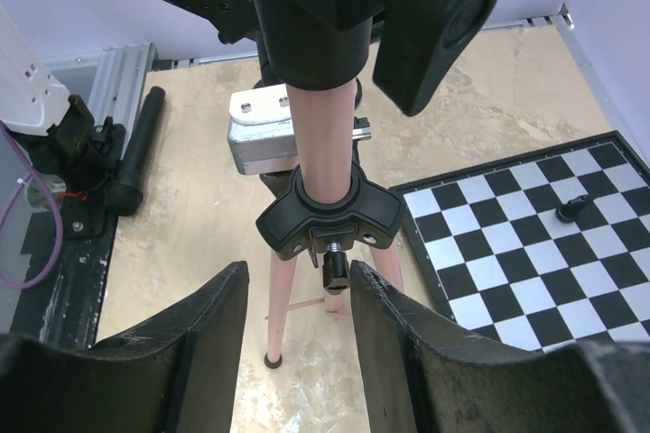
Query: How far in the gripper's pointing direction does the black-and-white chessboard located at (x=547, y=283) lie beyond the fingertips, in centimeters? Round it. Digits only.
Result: 16
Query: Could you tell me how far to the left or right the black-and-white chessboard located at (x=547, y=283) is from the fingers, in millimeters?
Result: 275 to the right
